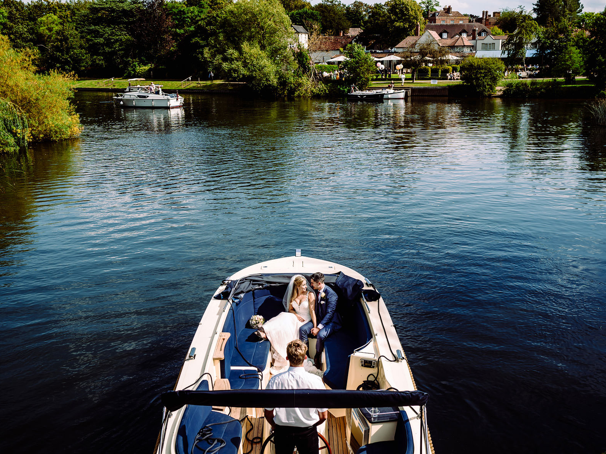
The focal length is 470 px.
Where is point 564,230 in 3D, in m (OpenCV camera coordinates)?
(9.28, 0.11, 16.46)

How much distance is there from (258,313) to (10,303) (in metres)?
6.96

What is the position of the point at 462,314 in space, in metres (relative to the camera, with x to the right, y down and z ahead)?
(3.88, 2.14, 11.32)

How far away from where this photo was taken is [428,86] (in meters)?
66.2

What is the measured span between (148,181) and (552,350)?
19.9 m

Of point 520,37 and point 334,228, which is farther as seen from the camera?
point 520,37

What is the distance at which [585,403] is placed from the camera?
8.29 metres

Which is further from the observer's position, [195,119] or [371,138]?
[195,119]

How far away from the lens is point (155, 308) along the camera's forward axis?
11.7m

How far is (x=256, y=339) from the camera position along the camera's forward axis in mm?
8854

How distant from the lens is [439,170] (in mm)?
26213

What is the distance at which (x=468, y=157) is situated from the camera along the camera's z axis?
97.5ft

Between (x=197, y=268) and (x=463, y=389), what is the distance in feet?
26.9

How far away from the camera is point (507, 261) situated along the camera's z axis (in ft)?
46.5

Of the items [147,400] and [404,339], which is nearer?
[147,400]

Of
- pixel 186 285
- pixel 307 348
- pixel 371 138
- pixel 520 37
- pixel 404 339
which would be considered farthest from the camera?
pixel 520 37

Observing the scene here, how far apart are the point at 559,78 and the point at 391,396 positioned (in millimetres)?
82224

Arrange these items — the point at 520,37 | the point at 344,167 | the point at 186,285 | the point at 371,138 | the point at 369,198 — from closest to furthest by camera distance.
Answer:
the point at 186,285
the point at 369,198
the point at 344,167
the point at 371,138
the point at 520,37

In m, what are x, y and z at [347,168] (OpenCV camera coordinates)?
(2.55, -3.39, 27.00)

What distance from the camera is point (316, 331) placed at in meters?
8.60

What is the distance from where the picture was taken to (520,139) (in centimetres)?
3470

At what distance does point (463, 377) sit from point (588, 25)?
65.7m

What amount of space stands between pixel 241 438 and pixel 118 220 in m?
13.8
